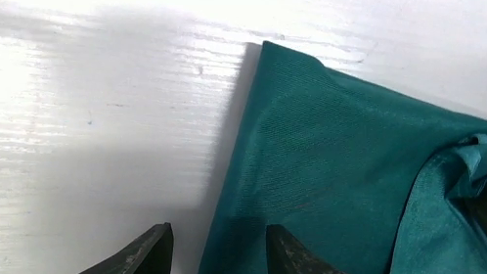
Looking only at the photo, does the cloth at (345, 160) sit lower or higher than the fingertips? higher
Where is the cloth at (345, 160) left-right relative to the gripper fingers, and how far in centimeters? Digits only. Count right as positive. 5.5
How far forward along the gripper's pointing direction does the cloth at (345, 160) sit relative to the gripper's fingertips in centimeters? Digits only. 3.2
